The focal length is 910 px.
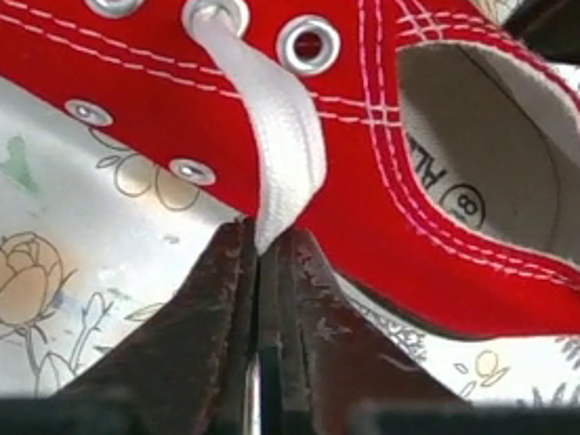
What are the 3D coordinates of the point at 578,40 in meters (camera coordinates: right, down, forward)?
(0.061, -0.037, 0.187)

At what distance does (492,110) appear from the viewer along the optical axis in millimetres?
179

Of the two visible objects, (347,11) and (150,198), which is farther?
(150,198)

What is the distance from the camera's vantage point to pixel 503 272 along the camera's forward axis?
17.1cm

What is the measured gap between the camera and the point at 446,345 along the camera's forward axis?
241 mm

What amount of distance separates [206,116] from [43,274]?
0.217 feet

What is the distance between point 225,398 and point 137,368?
1.1cm

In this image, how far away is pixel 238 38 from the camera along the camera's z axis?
0.442 feet

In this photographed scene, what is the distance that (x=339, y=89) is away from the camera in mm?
142

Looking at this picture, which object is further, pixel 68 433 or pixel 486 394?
pixel 486 394

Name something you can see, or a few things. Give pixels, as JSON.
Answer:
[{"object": "white lace", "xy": [280, 146]}]

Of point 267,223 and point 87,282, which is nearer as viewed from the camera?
point 267,223

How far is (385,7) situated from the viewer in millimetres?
140

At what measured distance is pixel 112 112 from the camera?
0.487 feet

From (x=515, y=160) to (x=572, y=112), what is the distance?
0.019 metres

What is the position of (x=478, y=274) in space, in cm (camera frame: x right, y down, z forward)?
(3.5, 1.0, 17.0)

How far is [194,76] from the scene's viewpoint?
0.140 metres
